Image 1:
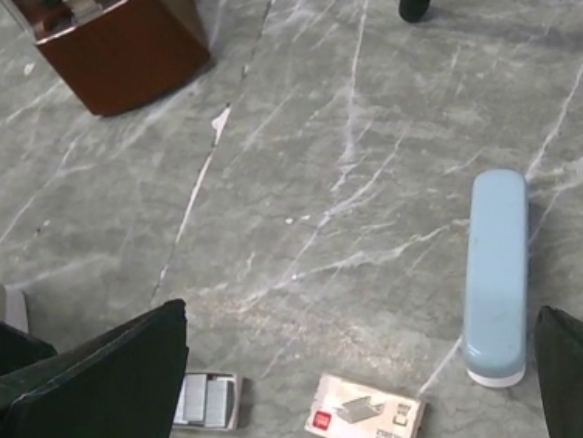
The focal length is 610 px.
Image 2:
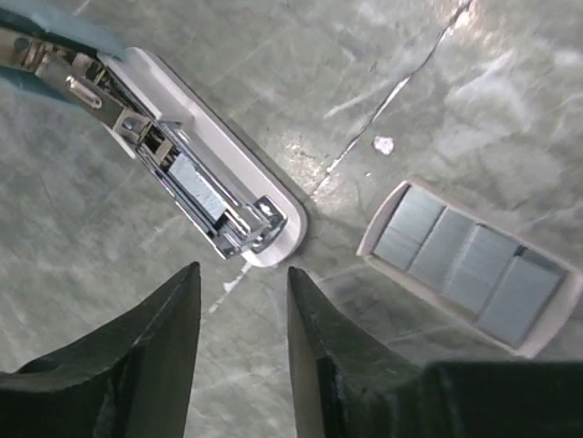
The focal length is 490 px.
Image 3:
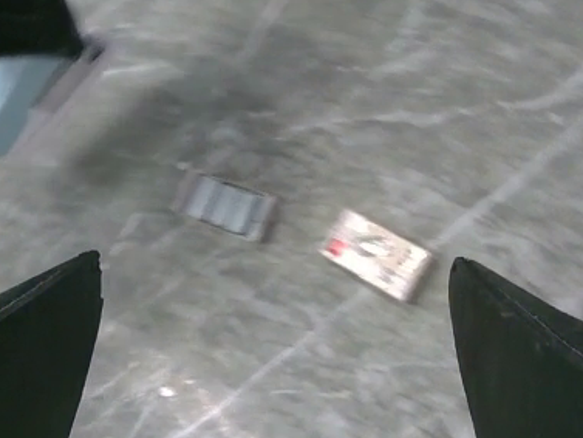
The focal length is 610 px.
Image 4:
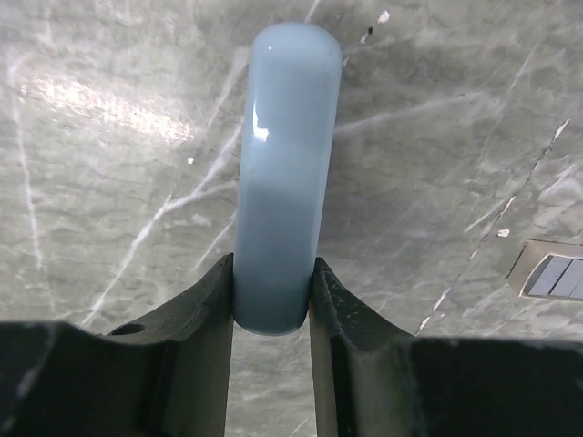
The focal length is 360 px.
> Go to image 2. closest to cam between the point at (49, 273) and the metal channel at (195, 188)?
The metal channel at (195, 188).
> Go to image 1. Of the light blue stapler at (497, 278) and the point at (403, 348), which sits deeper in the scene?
The point at (403, 348).
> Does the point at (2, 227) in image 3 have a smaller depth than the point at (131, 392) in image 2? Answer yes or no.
No.
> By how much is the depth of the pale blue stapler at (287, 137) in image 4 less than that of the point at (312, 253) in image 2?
7.1 cm.
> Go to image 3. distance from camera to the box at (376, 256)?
Around 33.7 cm.
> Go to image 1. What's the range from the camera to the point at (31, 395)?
Around 9.4 cm.
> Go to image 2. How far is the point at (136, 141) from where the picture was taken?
Around 17.4 cm.
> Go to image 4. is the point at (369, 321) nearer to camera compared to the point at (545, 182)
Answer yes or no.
Yes.
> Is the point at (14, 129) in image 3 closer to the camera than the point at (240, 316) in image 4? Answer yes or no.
No.
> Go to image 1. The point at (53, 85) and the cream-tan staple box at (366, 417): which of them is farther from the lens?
The point at (53, 85).
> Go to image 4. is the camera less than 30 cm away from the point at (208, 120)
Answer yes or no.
Yes.
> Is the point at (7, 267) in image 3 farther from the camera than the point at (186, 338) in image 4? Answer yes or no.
Yes.
